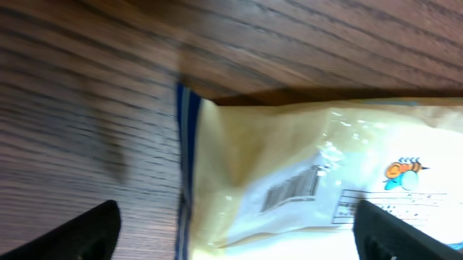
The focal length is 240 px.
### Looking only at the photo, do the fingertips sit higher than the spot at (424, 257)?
yes

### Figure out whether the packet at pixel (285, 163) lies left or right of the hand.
right

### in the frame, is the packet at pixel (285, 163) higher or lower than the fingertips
higher

